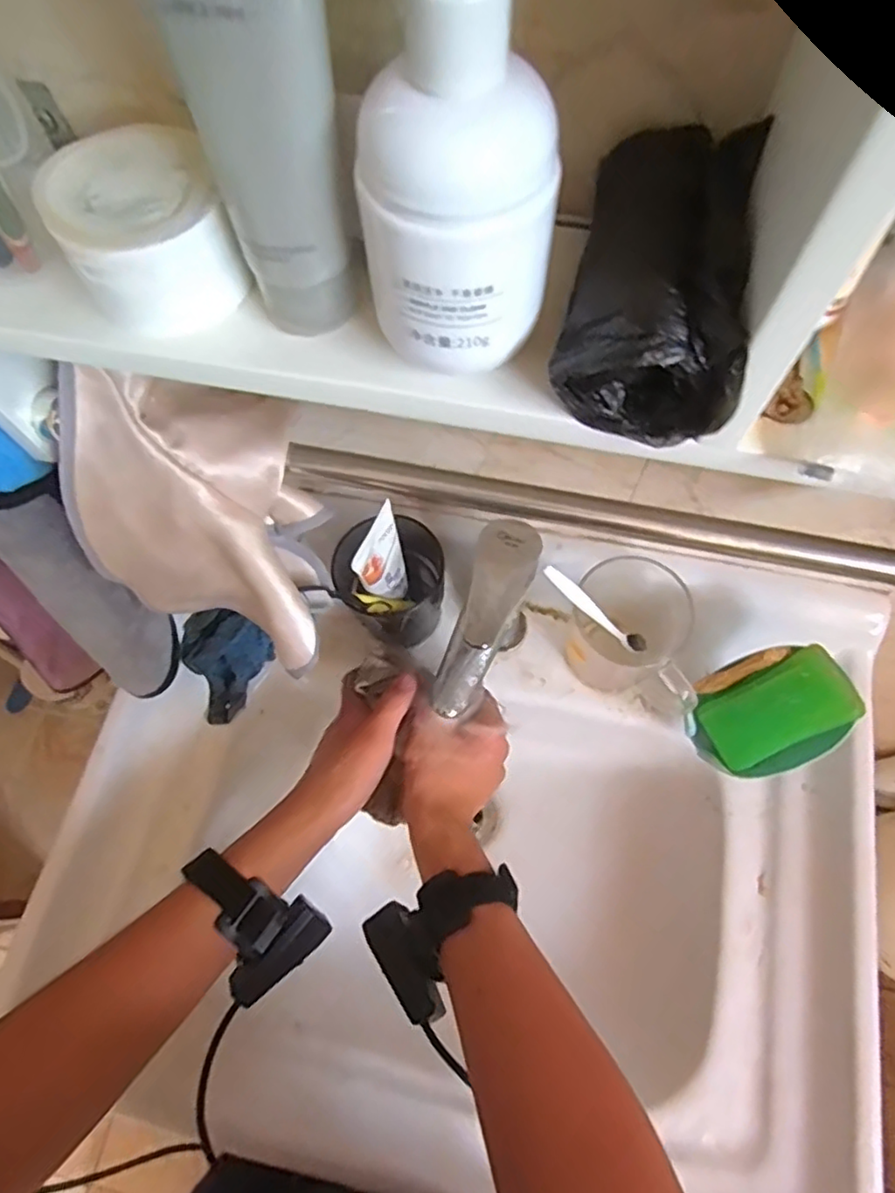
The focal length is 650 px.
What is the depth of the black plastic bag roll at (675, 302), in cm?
23.2
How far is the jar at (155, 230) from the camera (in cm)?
24.9
